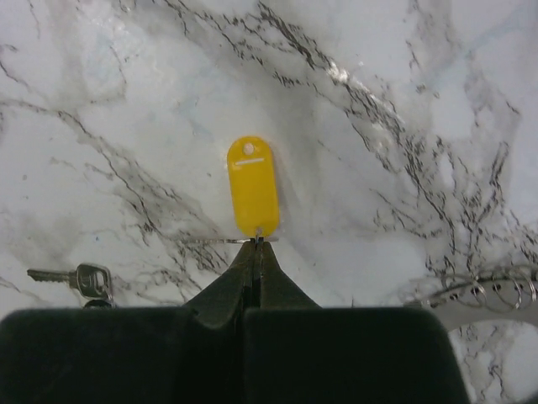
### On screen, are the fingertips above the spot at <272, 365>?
Yes.

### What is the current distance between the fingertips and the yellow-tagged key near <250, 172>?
0.035 m away.

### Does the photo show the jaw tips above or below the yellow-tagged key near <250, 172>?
In the photo, the jaw tips are below the yellow-tagged key near <250, 172>.

